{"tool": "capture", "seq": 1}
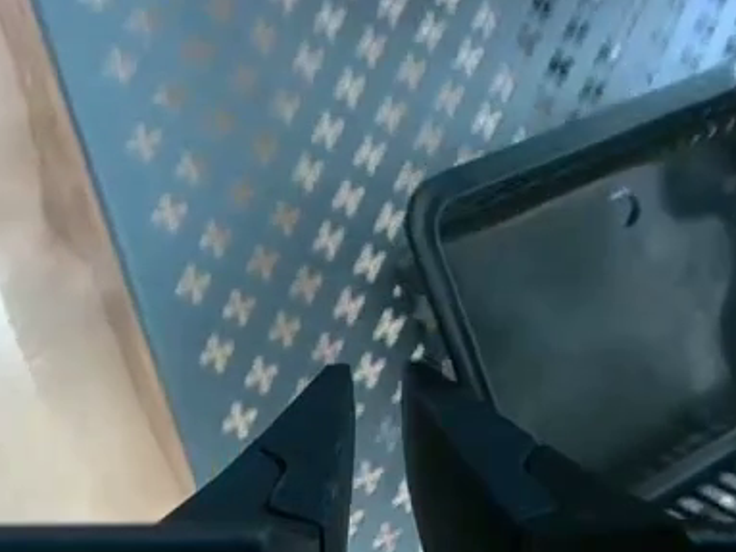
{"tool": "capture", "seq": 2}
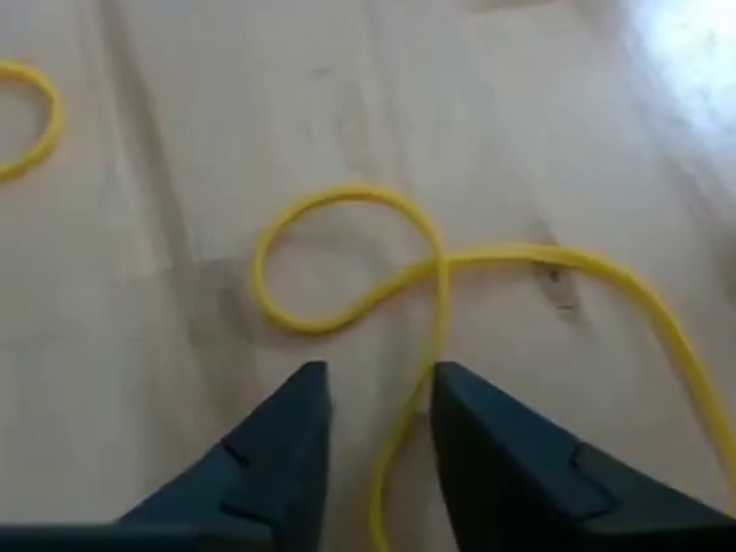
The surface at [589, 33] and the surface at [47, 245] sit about 124 millimetres from each other.
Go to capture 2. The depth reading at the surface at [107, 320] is 103 millimetres.
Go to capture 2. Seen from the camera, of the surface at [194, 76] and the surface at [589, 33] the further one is the surface at [589, 33].
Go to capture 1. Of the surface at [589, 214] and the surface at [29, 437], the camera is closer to the surface at [589, 214].
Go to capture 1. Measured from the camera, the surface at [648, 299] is 220 millimetres away.
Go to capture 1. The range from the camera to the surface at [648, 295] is 220 millimetres.
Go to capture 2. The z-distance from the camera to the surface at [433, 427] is 105 millimetres.
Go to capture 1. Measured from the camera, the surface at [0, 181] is 242 millimetres away.
